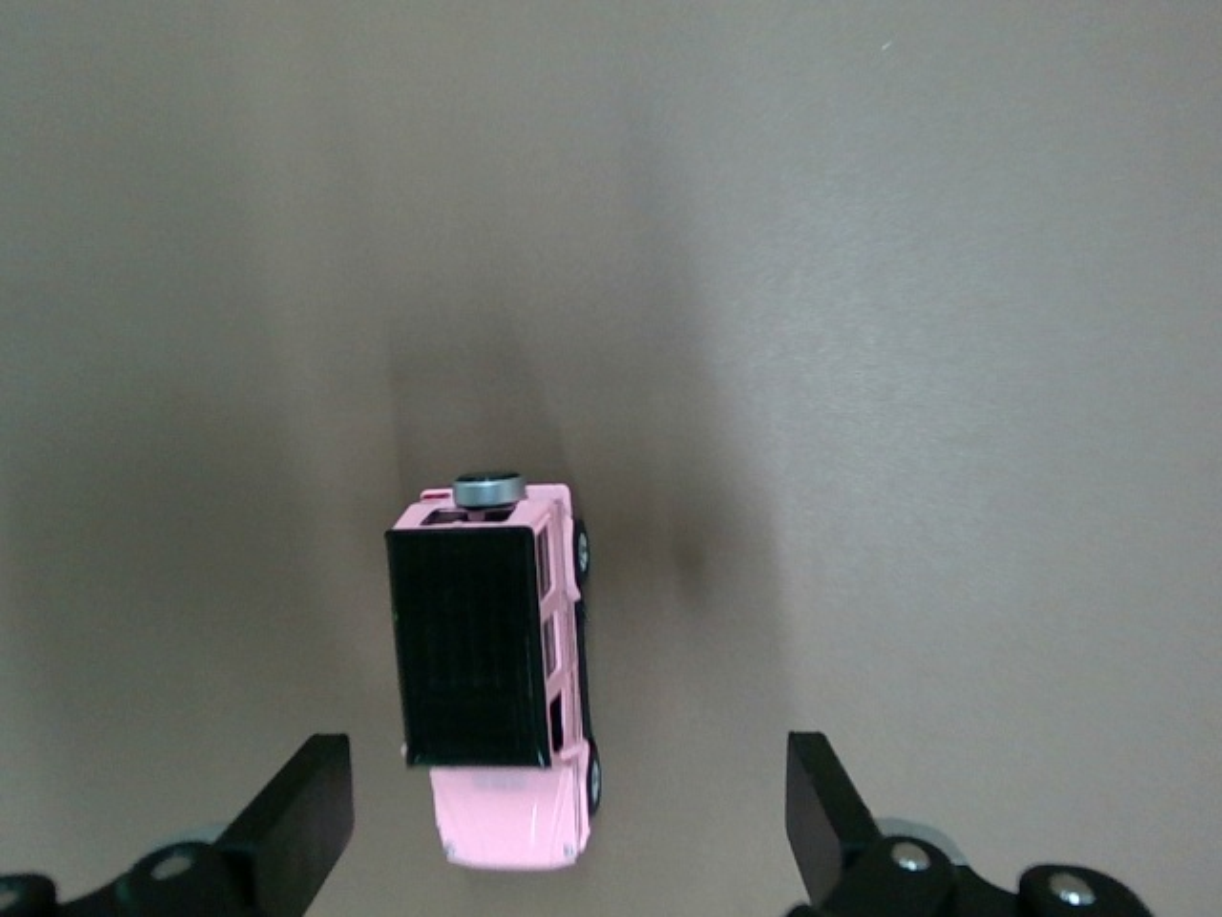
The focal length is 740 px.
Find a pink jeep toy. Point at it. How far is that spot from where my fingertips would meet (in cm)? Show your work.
Where the fingertips would meet: at (570, 746), depth ≈ 16.4 cm
Pink jeep toy: at (489, 554), depth ≈ 19.5 cm
Ahead = object depth − fingertip depth = 19.5 − 16.4 = 3.1 cm
Right of the fingertips ≈ -2.3 cm
Down from the fingertips ≈ -3.9 cm
Distance = √(ahead² + right² + down²) = √(3.1² + (-2.3)² + (-3.9)²) = 5.5 cm
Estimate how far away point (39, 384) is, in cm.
27.2
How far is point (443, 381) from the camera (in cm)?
25.3
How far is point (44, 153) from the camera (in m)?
0.261
